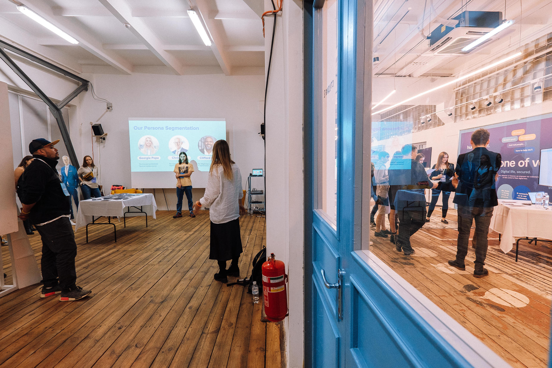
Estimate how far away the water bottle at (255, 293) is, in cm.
239.2
